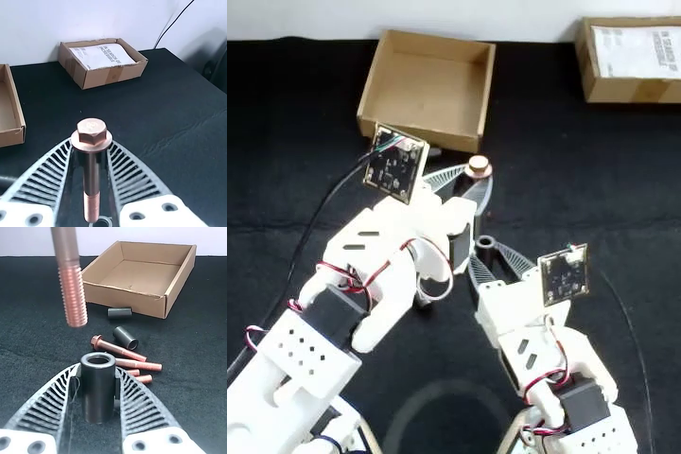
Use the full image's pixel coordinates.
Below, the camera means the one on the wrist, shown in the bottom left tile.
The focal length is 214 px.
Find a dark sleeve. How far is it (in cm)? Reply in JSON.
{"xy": [97, 390], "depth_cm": 12.1}
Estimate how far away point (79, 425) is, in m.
0.229
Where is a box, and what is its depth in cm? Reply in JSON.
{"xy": [141, 272], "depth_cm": 41.1}
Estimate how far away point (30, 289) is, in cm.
44.9
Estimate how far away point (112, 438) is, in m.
0.216
